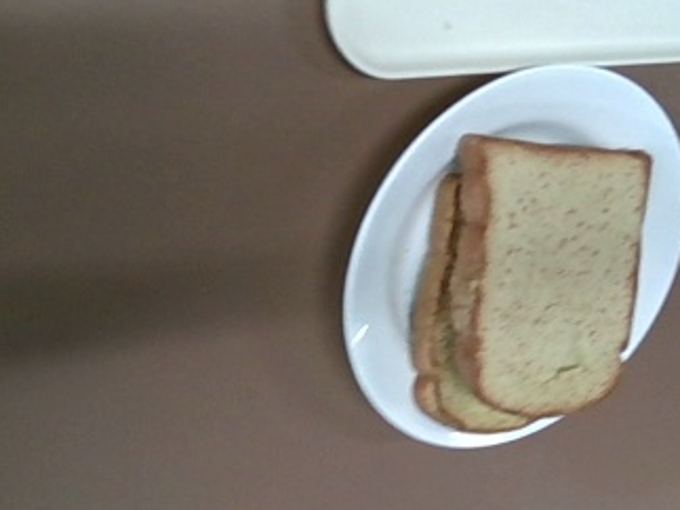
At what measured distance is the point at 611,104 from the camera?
42.8 cm

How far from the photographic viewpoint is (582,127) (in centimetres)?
43.5

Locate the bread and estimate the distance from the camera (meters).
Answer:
(550, 275), 0.412 meters

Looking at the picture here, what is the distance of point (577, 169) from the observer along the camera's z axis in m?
0.413

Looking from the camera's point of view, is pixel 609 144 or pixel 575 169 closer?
pixel 575 169

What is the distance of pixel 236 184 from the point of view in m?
0.384

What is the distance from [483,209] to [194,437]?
18.8cm

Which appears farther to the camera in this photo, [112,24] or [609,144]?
[609,144]

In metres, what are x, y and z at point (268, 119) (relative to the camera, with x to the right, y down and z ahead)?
(-0.032, -0.062, 0.380)

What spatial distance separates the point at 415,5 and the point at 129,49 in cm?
13.4

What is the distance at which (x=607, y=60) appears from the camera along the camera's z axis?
441 millimetres

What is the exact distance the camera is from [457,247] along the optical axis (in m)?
0.426

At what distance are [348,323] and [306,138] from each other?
9.4 cm

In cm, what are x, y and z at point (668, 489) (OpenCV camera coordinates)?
(26.2, 18.7, 62.8)

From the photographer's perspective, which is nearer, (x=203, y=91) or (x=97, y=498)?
(x=203, y=91)

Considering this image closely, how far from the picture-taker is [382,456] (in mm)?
484

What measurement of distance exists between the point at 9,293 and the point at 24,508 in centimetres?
11.4

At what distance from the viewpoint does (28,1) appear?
0.322 meters

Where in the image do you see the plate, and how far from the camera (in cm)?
(384, 287), 42.6 cm
